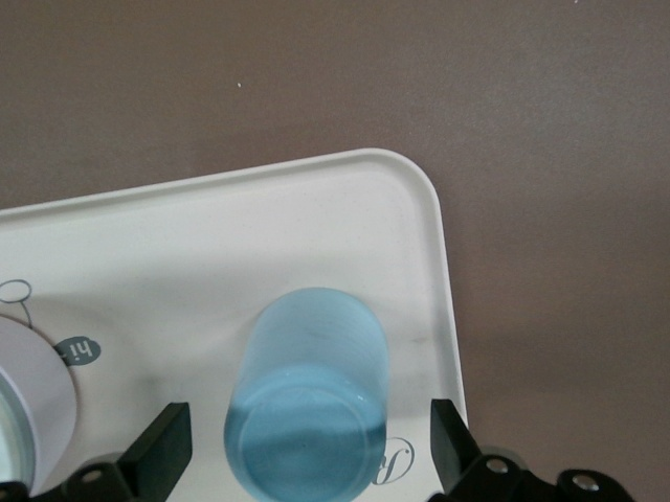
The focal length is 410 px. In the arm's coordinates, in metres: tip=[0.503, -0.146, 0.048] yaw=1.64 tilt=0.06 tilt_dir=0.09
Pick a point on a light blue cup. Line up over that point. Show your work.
Light blue cup: at (308, 397)
Spot straight below the gripper: (312, 408)
Error right in the image ≈ 0.002 m
Error up in the image ≈ 0.023 m
Image right, in the arm's axes = (cos(yaw), sin(yaw)) = (cos(1.64), sin(1.64)) = (-0.069, 0.998)
Image up, in the arm's axes = (-sin(yaw), cos(yaw)) = (-0.998, -0.069)
Move = error right × image right + error up × image up = 0.002 × (-0.069, 0.998) + 0.023 × (-0.998, -0.069) = (-0.023, 0.000) m
New position = tip + move = (0.503, -0.146) + (-0.023, 0.000) = (0.480, -0.146) m
Distance to move = √((-0.023)² + 0.000²) = 0.023 m
Lined up already (within 0.02 m)? 0.023 ≥ 0.02, so no
